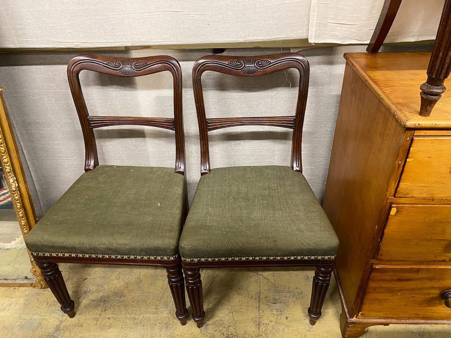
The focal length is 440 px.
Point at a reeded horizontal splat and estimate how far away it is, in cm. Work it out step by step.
Location: (250, 121)
Opposite edges: (206, 123), (294, 121)
Size in the image = √((294 − 206)² + (123 − 121)²) = 88 px
True size ≈ 34.3 cm
Distance = focal length × true size ÷ size in the image = 440 × 34.3 ÷ 88 = 171.5 cm
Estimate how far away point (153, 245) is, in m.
1.483
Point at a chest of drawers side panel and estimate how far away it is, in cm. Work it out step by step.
Location: (359, 180)
Opposite edges: (352, 313), (364, 81)
Size in the image = √((364 − 352)² + (313 − 81)²) = 232 px
True size ≈ 81.1 cm
Distance = focal length × true size ÷ size in the image = 440 × 81.1 ÷ 232 = 153.8 cm
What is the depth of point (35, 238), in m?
1.509
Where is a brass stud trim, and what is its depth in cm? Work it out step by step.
Location: (249, 258)
Opposite edges: (181, 259), (334, 257)
Size in the image = √((334 − 181)² + (259 − 257)²) = 153 px
True size ≈ 51.4 cm
Distance = focal length × true size ÷ size in the image = 440 × 51.4 ÷ 153 = 147.8 cm
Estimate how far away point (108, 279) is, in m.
1.959
